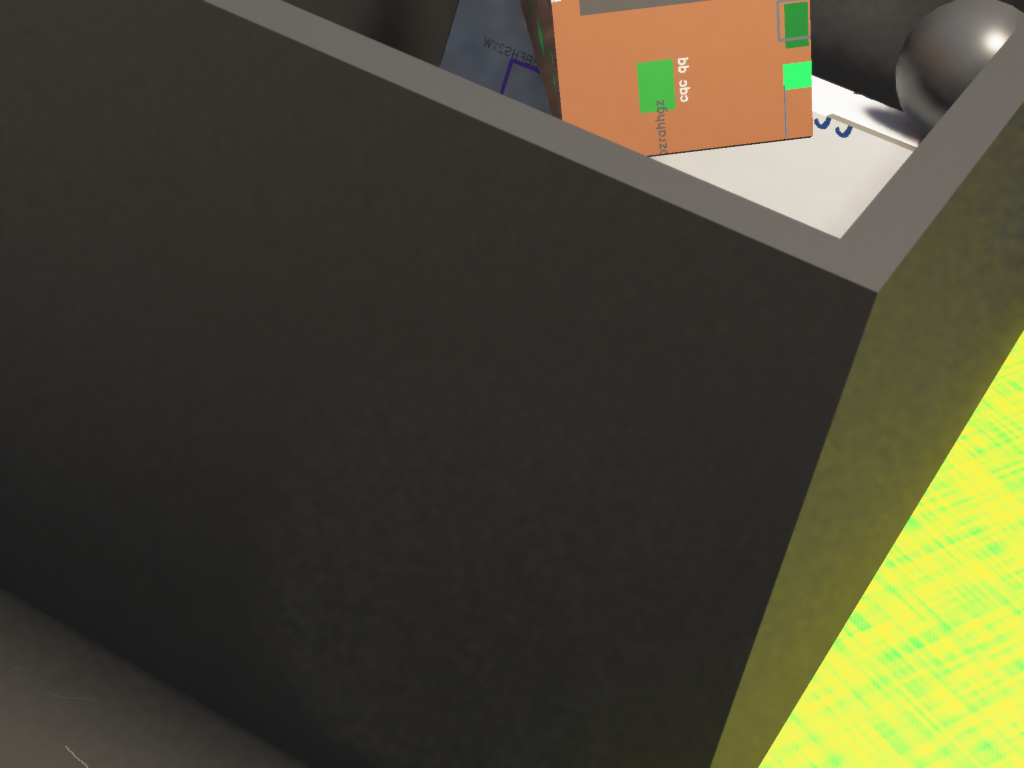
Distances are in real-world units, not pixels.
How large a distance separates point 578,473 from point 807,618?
0.11 m

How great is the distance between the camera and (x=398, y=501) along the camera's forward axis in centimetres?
44.1

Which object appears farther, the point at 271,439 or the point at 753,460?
the point at 271,439

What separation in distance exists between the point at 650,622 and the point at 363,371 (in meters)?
0.09

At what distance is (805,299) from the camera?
355mm

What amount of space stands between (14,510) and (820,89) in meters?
0.36

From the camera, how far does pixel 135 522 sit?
497mm

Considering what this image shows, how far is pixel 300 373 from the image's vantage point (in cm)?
43.6

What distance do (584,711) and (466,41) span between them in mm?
353

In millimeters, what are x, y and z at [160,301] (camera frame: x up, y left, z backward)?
(21, 87, -448)

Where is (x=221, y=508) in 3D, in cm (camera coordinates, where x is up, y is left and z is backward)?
(-3.3, 7.7, -47.6)

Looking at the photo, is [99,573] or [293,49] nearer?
[293,49]

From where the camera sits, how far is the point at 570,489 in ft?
1.35

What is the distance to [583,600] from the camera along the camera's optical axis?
0.43 meters

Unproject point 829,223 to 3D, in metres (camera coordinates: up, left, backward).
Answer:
(0.060, -0.119, -0.675)

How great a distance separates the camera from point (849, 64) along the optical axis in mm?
752

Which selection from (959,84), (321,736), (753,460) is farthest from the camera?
(959,84)

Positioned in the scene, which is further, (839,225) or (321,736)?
(839,225)

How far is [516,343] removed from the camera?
39.7cm

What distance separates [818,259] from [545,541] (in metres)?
0.11

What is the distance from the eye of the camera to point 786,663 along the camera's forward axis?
1.589ft

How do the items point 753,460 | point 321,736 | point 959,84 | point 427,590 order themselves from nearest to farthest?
point 753,460 → point 427,590 → point 321,736 → point 959,84

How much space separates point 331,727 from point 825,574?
0.466 ft
